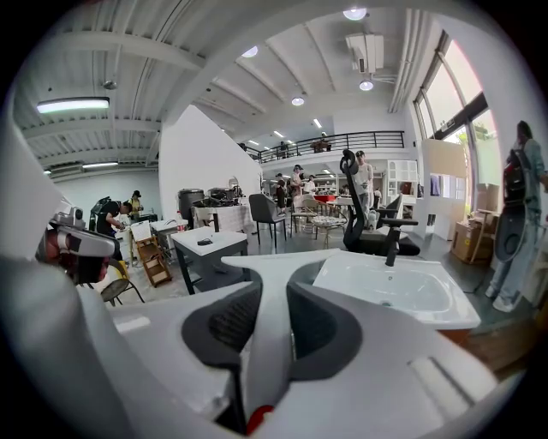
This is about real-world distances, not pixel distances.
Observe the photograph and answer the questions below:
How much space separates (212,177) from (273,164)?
4198 millimetres

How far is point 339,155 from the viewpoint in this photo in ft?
16.671

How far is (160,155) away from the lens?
180.4 cm

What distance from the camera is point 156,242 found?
1.365m

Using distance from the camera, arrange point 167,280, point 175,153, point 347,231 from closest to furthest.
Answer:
point 347,231, point 167,280, point 175,153

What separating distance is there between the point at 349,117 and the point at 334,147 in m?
1.611

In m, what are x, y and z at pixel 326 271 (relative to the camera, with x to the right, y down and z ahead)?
(0.220, 0.221, 0.508)

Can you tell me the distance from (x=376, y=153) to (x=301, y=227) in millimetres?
4751

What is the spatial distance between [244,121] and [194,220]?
7.274m

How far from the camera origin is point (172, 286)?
1380 millimetres

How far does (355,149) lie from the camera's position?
4.725 metres

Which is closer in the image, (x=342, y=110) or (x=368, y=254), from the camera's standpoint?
(x=368, y=254)

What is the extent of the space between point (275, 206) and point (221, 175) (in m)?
2.711

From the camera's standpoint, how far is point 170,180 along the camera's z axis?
2131mm

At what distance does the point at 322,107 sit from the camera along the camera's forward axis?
16.195 feet

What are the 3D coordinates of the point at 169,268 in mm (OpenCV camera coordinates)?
(-1809, 848, 1789)

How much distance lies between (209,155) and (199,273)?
332.8cm

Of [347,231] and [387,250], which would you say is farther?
[347,231]

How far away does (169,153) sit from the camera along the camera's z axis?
197.0 cm

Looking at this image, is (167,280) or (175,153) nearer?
(167,280)

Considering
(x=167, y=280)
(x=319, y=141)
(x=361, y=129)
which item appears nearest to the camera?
(x=167, y=280)

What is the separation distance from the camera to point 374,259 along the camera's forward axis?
0.545 metres

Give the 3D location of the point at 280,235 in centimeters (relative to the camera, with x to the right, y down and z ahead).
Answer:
(10.8, 31.8, 258.0)
